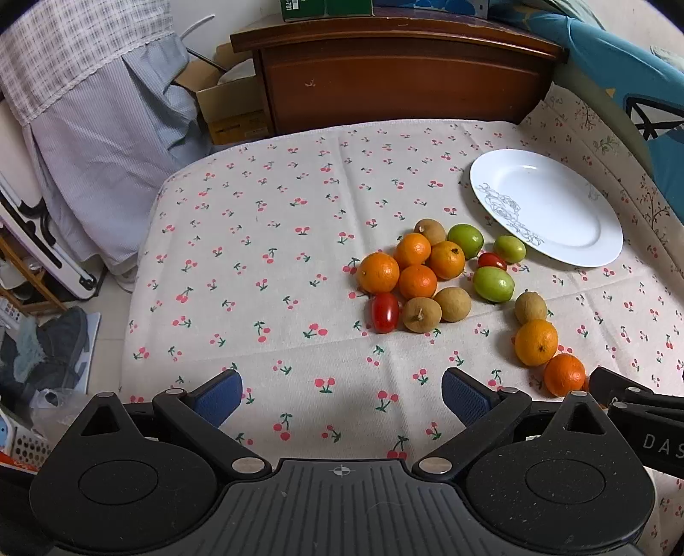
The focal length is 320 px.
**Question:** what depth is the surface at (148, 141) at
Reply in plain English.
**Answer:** Depth: 17.7in.

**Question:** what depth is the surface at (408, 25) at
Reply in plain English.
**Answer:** Depth: 11.5in.

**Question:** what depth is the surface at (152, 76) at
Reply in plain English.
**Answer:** Depth: 15.1in.

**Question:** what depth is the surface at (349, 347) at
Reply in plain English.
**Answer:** Depth: 9.1in.

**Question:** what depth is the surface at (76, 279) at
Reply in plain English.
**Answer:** Depth: 25.0in.

